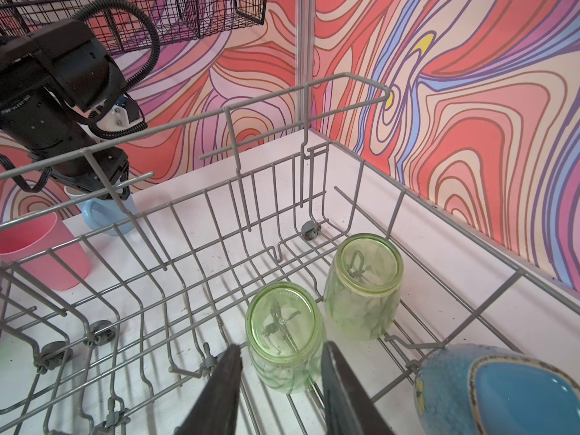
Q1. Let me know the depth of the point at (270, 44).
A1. 602 millimeters

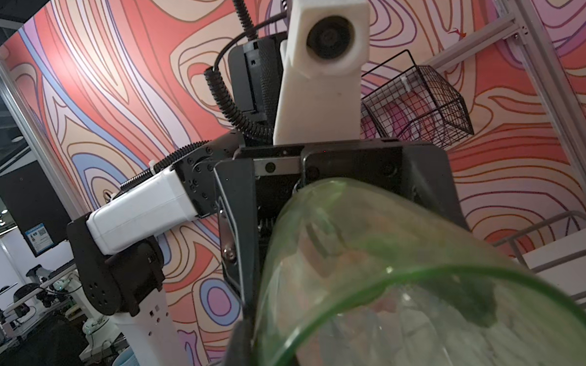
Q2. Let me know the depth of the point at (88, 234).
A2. 375 millimeters

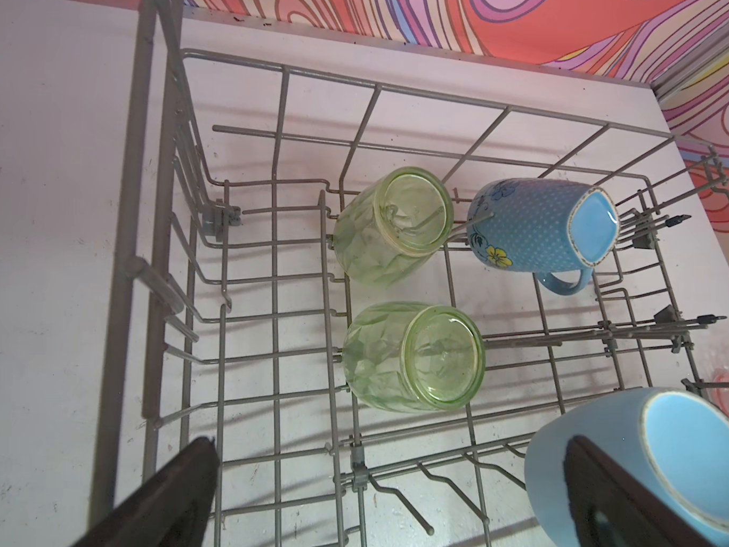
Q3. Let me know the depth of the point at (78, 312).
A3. 304 millimeters

